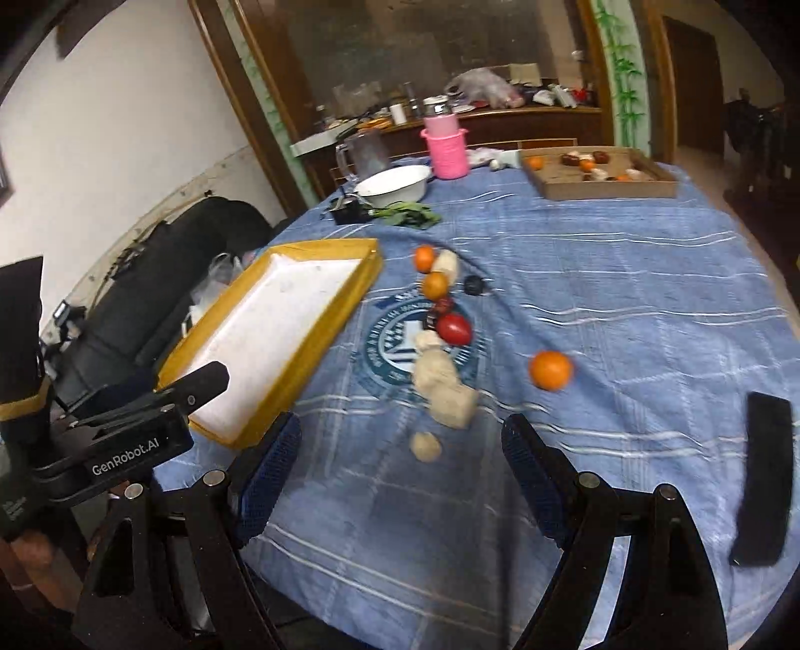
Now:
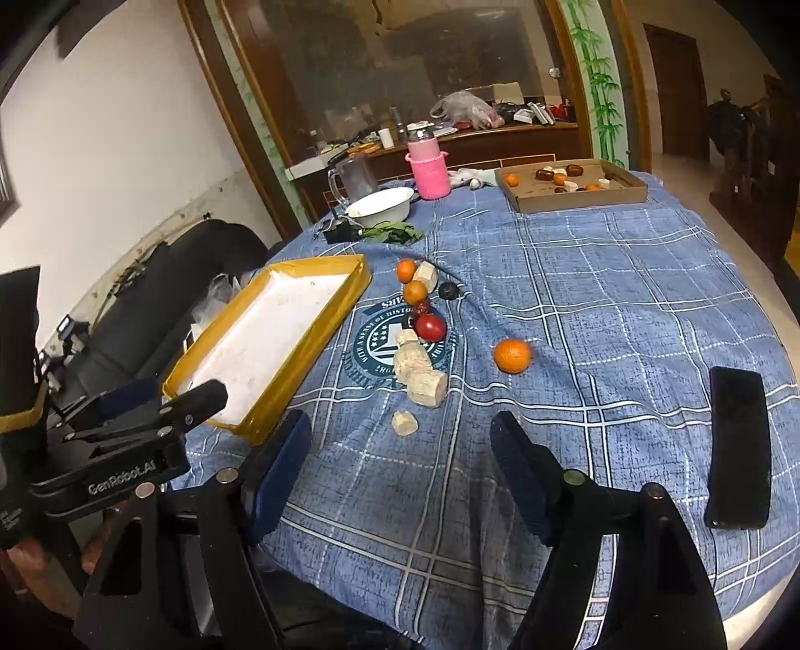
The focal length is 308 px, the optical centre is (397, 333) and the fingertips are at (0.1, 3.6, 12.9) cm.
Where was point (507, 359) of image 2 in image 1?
[544, 374]
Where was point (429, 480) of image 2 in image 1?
[453, 517]
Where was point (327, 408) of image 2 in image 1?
[335, 421]
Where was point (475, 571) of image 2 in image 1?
[500, 618]
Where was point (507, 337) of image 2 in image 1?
[543, 346]
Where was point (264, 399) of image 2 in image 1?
[265, 404]
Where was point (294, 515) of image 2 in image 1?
[299, 549]
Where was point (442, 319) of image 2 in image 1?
[467, 320]
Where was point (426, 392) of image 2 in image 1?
[452, 412]
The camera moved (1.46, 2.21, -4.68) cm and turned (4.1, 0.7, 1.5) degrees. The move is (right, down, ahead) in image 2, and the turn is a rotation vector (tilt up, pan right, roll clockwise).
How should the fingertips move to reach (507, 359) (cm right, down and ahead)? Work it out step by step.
Match in image 1: (544, 374)
Lens distortion: too large to triangulate
Estimated depth ≈ 26.4 cm
Right of the camera ≈ 9.9 cm
Down from the camera ≈ 2.3 cm
Offset = (right, down, depth) - fingertips = (9.9, 2.3, 26.4) - (0.1, 3.6, 12.9) = (9.8, -1.3, 13.5) cm
Between the fingers? no
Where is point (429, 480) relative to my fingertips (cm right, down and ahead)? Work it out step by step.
Match in image 1: (453, 517)
Lens distortion: too large to triangulate
Estimated depth ≈ 22.0 cm
Right of the camera ≈ 2.5 cm
Down from the camera ≈ 11.5 cm
Offset = (right, down, depth) - fingertips = (2.5, 11.5, 22.0) - (0.1, 3.6, 12.9) = (2.4, 7.9, 9.1) cm
Between the fingers? no
